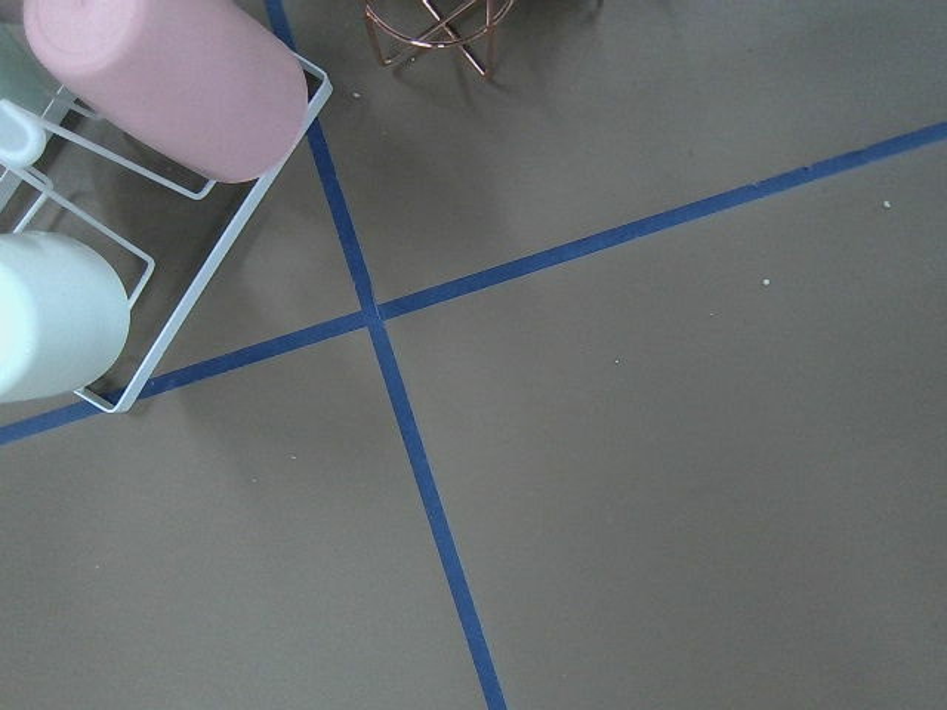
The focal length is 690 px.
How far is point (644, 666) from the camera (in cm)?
38.2
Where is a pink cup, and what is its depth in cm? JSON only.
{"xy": [163, 80], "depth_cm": 25.7}
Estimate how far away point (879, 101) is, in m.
0.399
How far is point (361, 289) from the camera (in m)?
0.397
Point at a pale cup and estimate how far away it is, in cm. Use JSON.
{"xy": [51, 320], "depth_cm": 27.1}
